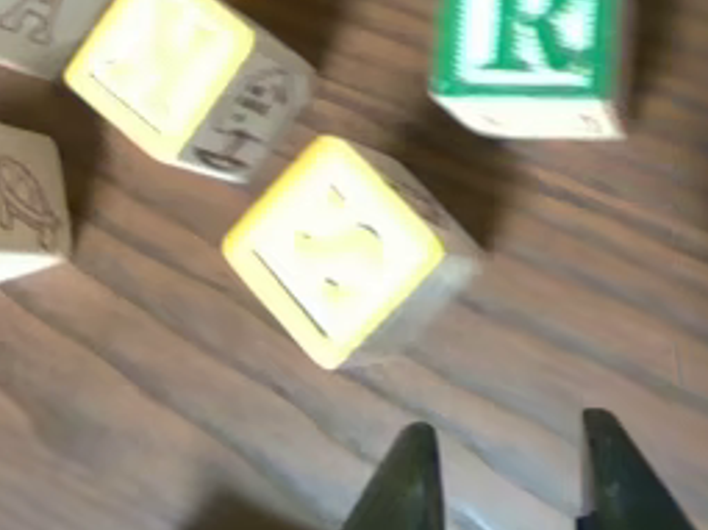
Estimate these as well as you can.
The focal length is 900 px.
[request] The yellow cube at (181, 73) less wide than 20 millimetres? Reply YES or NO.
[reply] NO.
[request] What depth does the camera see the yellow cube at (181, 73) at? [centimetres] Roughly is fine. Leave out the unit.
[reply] 17
